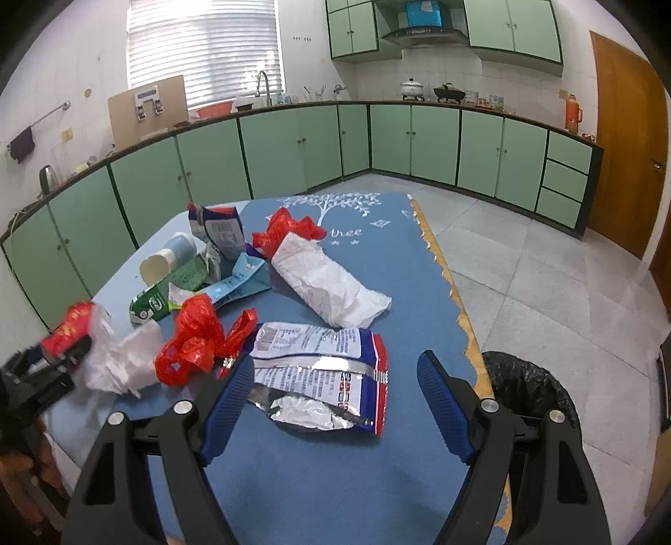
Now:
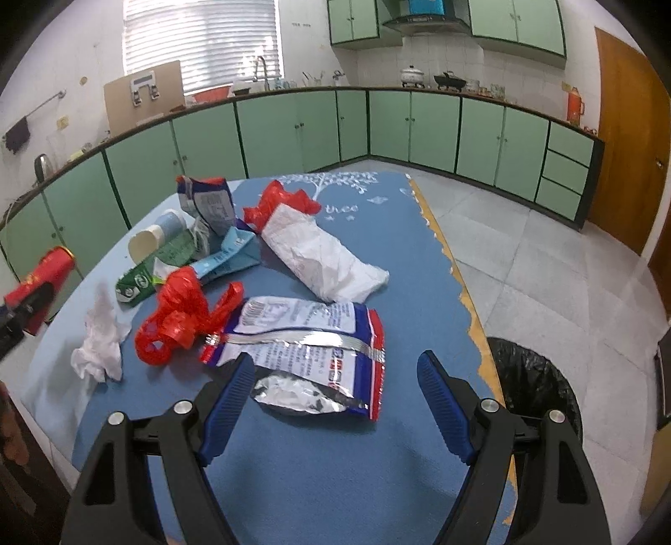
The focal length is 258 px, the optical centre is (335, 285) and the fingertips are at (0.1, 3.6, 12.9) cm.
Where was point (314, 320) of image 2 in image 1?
[324, 346]
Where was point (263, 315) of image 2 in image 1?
[275, 340]
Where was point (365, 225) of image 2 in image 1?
[369, 249]
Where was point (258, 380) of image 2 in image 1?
[273, 400]
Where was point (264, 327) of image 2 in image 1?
[278, 352]
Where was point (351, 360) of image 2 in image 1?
[358, 382]
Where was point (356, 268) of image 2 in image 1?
[361, 295]
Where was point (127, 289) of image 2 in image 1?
[141, 311]
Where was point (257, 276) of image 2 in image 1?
[268, 302]
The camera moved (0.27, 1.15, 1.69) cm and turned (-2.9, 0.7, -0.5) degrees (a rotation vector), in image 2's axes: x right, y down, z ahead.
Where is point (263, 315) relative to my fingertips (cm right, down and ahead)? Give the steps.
Same point in image 1: (275, 340)
Lens distortion: too large to triangulate
Depth ≈ 17.7 cm
Right of the camera ≈ -5.2 cm
Down from the camera ≈ 2.1 cm
From the fingertips = (right, down, depth) - fingertips = (-5.2, 2.1, 17.7) - (0.1, 3.6, 12.9) = (-5.3, -1.5, 4.8) cm
Between the fingers? no
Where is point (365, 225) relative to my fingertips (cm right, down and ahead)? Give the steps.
Same point in image 1: (369, 249)
Lens distortion: too large to triangulate
Depth ≈ 30.8 cm
Right of the camera ≈ 3.7 cm
Down from the camera ≈ -7.4 cm
From the fingertips = (right, down, depth) - fingertips = (3.7, -7.4, 30.8) - (0.1, 3.6, 12.9) = (3.6, -11.0, 17.9) cm
Between the fingers? no
